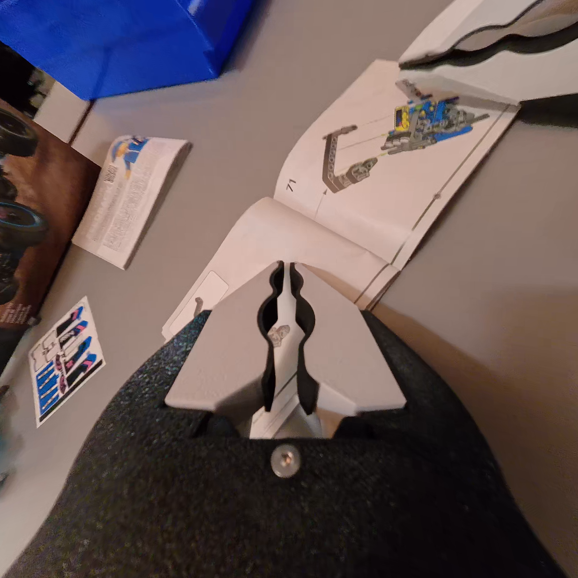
Question: What's the range from the camera to the surface at x=41, y=329? No need to be exact. Write numbers in words.
Answer: Twenty-five centimetres.

Question: Depth to the surface at x=183, y=176, please. No need to be exact. Write numbers in words.
Answer: Twenty-three centimetres.

Question: Checking: how far is the surface at x=289, y=72 from my camera right now? No need to be exact. Write numbers in words.
Answer: Twenty-two centimetres.

Question: If I drew a straight line from the surface at x=183, y=176 to the surface at x=352, y=161, how long would it be? No need to be exact. Write numbers in words.
Answer: Sixteen centimetres.

Question: Is the surface at x=545, y=390 more than 21 centimetres from where the picture was taken?
Answer: No.

Question: Which has the lower depth value, the surface at x=303, y=301 or the surface at x=352, y=161?
Answer: The surface at x=303, y=301.

